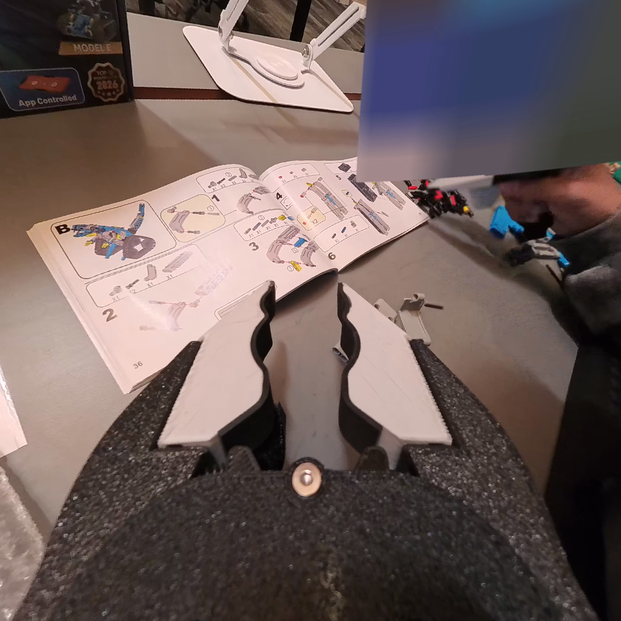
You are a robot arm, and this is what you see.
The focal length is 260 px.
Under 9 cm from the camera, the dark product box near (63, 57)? no
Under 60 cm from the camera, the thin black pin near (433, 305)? yes
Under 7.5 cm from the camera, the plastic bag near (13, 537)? no
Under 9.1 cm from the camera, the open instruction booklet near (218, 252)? no
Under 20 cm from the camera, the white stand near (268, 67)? no
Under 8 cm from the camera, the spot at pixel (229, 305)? no
